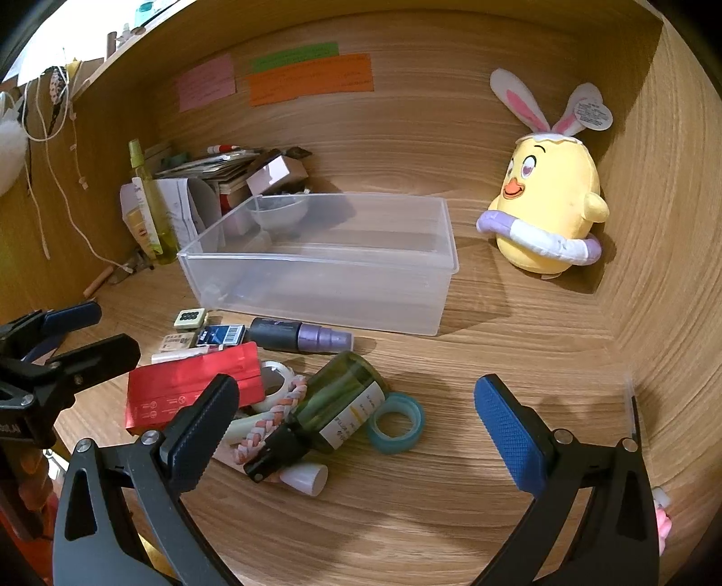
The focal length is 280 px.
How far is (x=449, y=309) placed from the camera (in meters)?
0.266

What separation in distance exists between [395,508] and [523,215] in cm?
28.8

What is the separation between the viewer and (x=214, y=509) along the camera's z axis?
0.125 metres

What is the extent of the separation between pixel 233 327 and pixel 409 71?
1.313 feet

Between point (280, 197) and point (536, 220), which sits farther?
point (280, 197)

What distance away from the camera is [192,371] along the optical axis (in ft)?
0.599

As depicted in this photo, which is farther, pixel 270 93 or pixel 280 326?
pixel 270 93

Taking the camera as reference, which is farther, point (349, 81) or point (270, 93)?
point (270, 93)

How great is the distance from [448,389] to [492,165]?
0.333 metres

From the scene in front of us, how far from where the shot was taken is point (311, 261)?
0.210m

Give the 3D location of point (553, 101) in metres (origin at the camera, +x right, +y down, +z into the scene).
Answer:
(0.276, -0.276, 0.238)

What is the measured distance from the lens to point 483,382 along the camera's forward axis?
0.324 ft

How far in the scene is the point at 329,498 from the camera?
138 millimetres

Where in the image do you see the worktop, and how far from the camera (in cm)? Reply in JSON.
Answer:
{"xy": [451, 519], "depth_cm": 12.0}

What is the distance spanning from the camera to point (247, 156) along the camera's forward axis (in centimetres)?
36.0

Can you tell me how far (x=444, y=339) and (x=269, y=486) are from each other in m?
0.183

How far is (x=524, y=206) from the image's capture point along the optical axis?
24.6cm

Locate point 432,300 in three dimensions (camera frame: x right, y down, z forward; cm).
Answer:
(5.9, 0.1, 21.2)
